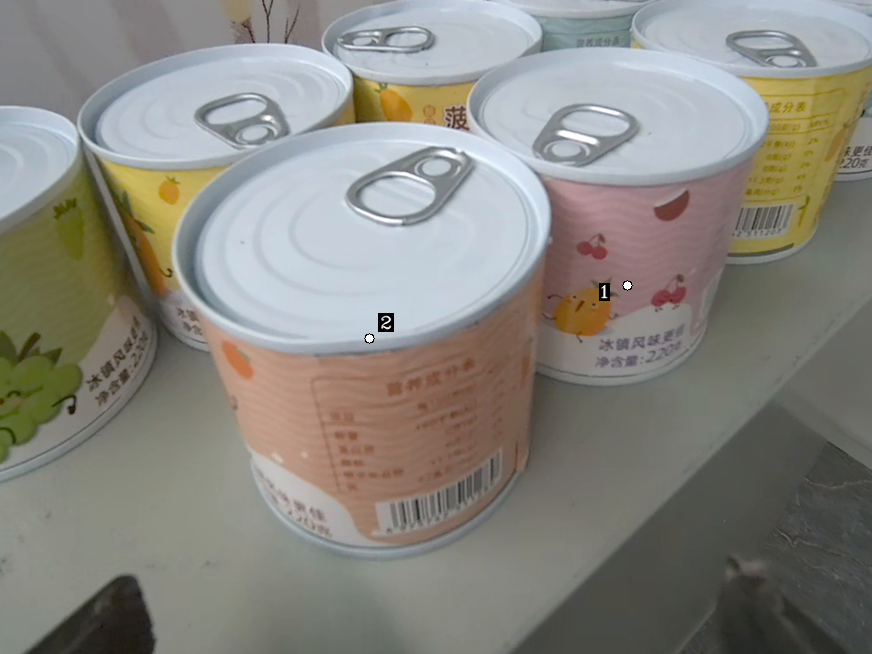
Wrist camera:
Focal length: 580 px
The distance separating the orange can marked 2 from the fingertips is 4.3 centimeters.
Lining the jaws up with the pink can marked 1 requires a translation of 4.9 centimeters right and 2.3 centimeters up.
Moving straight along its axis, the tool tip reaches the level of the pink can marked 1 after 6.3 centimeters.
